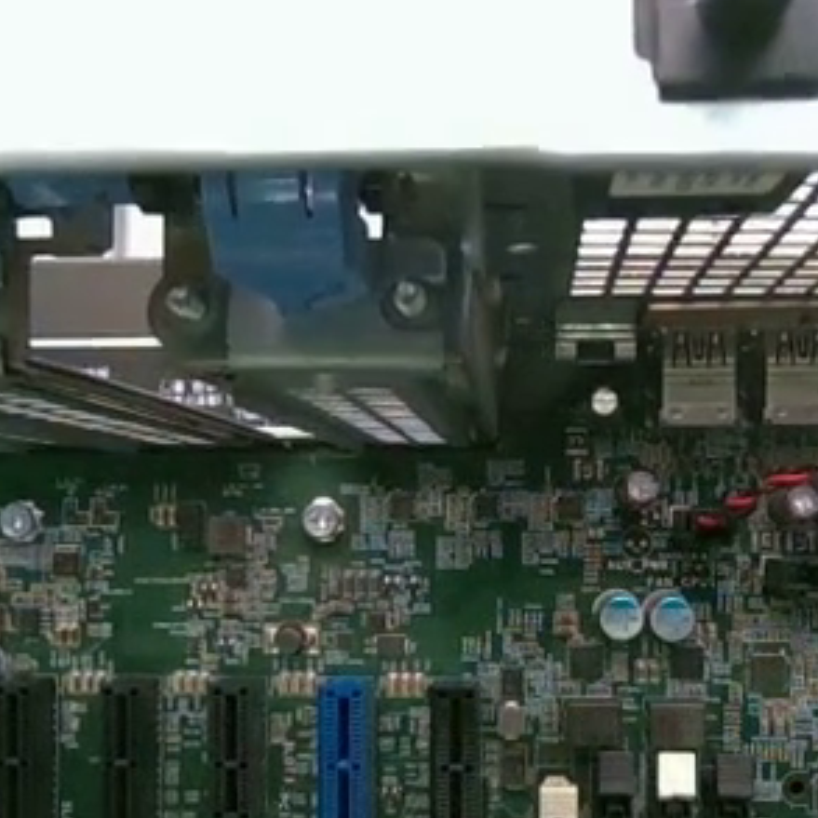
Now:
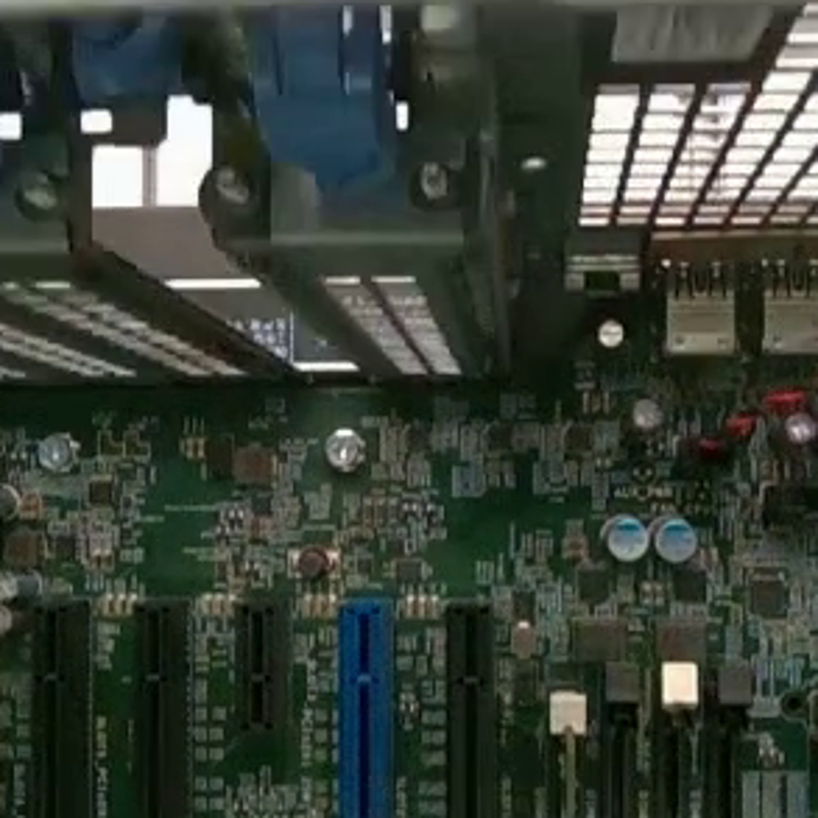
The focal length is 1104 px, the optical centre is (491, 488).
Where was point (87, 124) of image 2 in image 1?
[24, 230]
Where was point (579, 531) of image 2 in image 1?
[570, 606]
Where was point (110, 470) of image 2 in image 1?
[76, 539]
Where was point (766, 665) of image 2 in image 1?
[767, 748]
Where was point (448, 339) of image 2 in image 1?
[428, 422]
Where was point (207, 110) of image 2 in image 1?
[158, 218]
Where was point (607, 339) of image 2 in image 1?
[600, 407]
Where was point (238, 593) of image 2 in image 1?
[211, 670]
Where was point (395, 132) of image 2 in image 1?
[366, 245]
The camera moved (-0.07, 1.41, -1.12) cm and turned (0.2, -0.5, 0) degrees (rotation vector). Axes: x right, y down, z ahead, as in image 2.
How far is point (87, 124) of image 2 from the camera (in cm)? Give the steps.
Same point in image 1: (24, 230)
Lens distortion: small
With the camera's turn undone = (24, 230) rotated by (-0.2, 0.5, 0) degrees = (36, 235)
Shift in y = 235 - 124 = 111 px
Pixels from centre = 235 - 488 = -253 px
Depth = (focal length * move down - pixels from centre * move ahead) / shift = (1104 * 1.41 - (-253) * (-1.12)) / 111 = (1556.64 - 283.36) / 111 = 1273.28 / 111 = 11.5 cm
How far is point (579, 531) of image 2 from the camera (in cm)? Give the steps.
Same point in image 1: (570, 606)
Lens distortion: small
With the camera's turn undone = (570, 606) rotated by (-0.2, 0.5, 0) degrees = (580, 610)
Shift in y = 610 - 531 = 79 px
Pixels from centre = 610 - 488 = 122 px
Depth = (focal length * move down - pixels from centre * move ahead) / shift = (1104 * 1.41 - 122 * (-1.12)) / 79 = (1556.64 - (-136.64)) / 79 = 1693.28 / 79 = 21.4 cm
